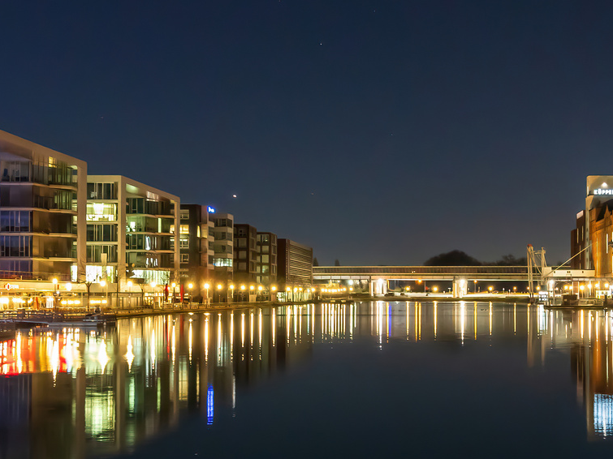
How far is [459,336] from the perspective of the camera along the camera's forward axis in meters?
76.3

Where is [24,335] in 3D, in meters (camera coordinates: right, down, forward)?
(-18.59, 7.03, 69.86)

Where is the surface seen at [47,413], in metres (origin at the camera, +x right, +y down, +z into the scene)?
(-6.57, 4.71, 26.91)

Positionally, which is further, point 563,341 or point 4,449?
point 563,341

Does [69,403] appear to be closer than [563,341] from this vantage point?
Yes

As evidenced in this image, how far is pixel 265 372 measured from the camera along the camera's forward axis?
40.8 m

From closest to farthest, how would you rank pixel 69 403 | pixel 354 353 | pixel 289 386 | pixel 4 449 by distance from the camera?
pixel 4 449, pixel 69 403, pixel 289 386, pixel 354 353

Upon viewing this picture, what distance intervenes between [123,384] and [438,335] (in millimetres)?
46624

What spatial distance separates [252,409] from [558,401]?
9.46 meters

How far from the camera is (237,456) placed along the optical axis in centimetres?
2086

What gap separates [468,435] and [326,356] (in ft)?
93.7

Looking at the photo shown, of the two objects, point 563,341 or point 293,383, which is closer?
point 293,383

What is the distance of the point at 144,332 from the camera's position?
75.0m

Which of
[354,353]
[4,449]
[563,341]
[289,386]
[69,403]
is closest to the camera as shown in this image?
[4,449]

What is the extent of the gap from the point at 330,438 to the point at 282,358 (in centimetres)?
2569

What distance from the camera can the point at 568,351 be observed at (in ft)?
180

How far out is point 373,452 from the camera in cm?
2159

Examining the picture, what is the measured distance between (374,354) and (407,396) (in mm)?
21691

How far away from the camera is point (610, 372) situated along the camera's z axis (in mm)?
39822

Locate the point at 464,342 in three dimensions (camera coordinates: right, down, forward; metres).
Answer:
(10.56, 7.61, 66.54)

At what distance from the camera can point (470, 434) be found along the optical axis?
24072 mm

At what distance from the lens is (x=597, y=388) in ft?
110

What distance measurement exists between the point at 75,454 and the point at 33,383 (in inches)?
582
